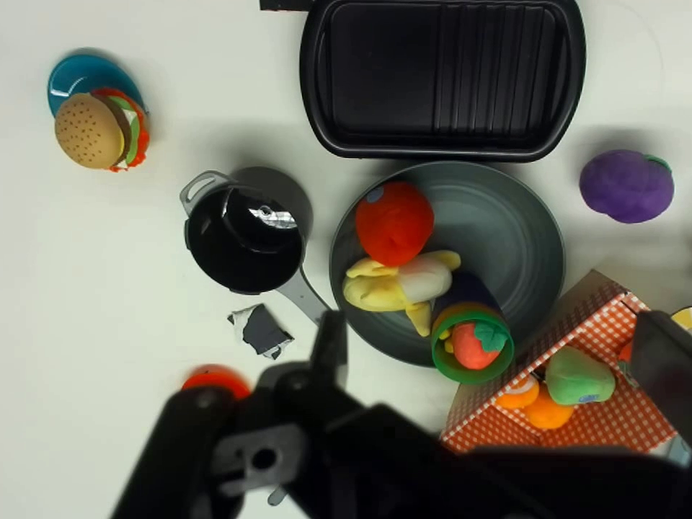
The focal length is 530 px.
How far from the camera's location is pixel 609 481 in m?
0.09

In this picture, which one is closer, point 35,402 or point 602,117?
point 602,117

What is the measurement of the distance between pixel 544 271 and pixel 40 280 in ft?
1.94

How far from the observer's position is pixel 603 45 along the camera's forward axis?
470 millimetres

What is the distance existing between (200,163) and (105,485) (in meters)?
0.56

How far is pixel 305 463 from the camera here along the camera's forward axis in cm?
11.7

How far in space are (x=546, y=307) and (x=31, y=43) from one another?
1.917 ft

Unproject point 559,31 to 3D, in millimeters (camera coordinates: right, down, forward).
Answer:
(189, -203, 459)

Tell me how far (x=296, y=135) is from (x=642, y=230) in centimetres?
37.8

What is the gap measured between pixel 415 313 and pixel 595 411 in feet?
0.88

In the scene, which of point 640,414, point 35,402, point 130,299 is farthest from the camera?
point 35,402

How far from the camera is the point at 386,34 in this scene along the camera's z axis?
48.6 centimetres

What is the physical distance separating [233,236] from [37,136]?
8.94 inches

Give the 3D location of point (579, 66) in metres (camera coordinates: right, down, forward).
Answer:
(0.207, -0.171, 0.457)

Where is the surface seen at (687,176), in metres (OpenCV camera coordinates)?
(0.345, -0.084, 0.511)

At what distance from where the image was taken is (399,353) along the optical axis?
61.1cm

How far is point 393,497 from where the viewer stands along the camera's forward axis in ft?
0.27

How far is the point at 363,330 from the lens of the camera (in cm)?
60.4

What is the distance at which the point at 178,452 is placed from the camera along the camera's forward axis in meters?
0.10

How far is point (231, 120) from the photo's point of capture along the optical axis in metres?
0.55

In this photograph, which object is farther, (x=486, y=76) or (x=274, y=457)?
(x=486, y=76)

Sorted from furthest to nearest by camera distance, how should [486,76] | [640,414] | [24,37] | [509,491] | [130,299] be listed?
1. [130,299]
2. [640,414]
3. [24,37]
4. [486,76]
5. [509,491]

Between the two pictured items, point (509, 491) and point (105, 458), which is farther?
point (105, 458)
